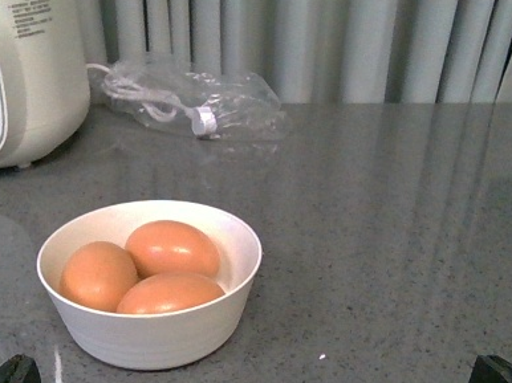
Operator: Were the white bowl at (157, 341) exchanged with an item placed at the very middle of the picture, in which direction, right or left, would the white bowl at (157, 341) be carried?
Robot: right
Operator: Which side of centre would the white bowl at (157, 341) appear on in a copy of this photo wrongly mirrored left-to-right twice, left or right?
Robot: left
